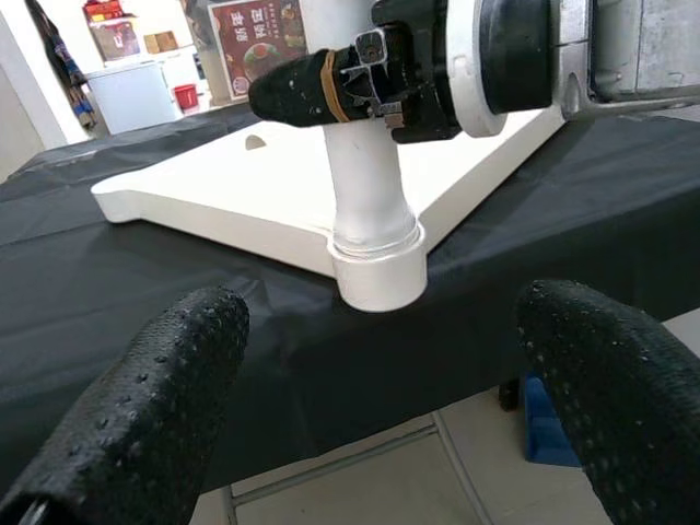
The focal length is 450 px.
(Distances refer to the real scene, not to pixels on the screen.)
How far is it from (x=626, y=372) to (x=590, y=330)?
0.011 metres

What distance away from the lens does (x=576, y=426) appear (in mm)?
77

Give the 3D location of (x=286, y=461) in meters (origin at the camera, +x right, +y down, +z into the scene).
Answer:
(-0.036, 0.107, 0.239)

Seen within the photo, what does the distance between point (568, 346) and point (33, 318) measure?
0.313 meters

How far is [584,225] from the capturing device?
10.21 inches

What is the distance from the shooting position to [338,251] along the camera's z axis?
22.1cm

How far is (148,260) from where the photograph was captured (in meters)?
0.336

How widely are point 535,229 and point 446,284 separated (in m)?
0.071

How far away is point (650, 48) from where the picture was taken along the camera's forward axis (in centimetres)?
11.5

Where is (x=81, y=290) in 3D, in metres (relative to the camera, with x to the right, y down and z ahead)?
(-0.187, 0.020, 0.306)

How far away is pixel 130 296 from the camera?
11.36 inches

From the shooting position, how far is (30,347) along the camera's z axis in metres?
0.254

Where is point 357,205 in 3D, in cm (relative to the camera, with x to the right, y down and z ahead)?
(0.2, -2.5, 19.9)

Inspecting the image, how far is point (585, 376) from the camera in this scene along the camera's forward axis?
0.248 ft

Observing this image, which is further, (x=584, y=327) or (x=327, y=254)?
(x=327, y=254)

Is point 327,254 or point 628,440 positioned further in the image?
point 327,254

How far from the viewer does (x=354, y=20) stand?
15.1 centimetres

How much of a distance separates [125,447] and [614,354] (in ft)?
0.238

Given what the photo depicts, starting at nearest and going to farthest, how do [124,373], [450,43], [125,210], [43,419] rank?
[124,373], [450,43], [43,419], [125,210]

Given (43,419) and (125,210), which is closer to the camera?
(43,419)

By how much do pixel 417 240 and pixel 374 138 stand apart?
0.062 meters

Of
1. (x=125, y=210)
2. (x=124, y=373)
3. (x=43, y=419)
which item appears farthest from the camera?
(x=125, y=210)

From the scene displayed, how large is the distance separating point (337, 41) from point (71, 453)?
144 millimetres
